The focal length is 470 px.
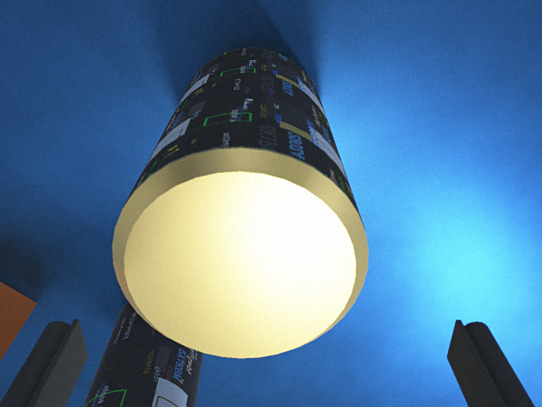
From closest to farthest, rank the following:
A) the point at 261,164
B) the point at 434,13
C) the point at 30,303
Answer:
the point at 261,164 → the point at 434,13 → the point at 30,303

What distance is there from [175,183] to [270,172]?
0.85 inches

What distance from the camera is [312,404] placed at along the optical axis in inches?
12.84

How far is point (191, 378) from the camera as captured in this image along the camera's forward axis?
0.780 feet

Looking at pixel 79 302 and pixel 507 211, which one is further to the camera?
pixel 79 302

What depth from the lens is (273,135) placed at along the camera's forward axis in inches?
4.56

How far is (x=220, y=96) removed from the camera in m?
0.144

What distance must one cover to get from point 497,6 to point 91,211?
8.57 inches

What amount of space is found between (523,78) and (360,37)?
0.079 metres

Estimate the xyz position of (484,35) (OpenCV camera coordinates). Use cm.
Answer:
(9.5, -7.4, 20.7)

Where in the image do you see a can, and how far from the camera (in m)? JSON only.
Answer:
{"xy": [243, 215], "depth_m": 0.110}

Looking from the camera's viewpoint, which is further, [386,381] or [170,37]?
[386,381]

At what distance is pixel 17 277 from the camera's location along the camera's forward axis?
27.0 cm

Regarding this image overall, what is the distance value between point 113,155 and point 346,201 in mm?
157

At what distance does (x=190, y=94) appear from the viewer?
0.167 meters

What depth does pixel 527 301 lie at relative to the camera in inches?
11.11

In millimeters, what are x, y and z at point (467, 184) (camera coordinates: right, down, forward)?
(102, -10, 243)

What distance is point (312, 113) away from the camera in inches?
6.01
